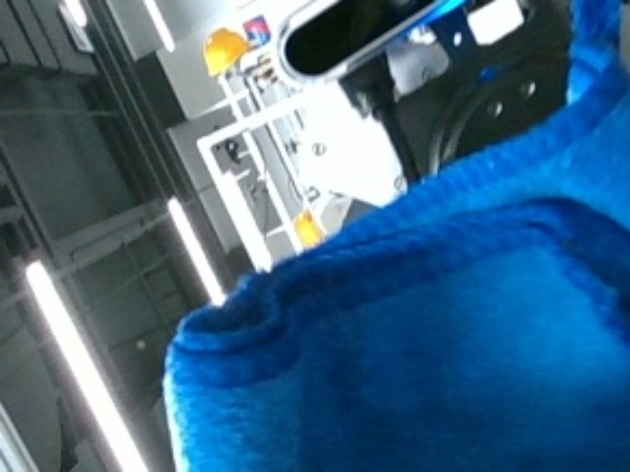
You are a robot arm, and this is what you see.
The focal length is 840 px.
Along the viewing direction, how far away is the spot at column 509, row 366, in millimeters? Close to 159 mm.
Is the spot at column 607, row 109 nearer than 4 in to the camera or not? No.
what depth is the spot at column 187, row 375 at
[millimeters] 132 mm.
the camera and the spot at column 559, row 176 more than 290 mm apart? No.
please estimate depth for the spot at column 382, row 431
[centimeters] Close to 15.7 cm.
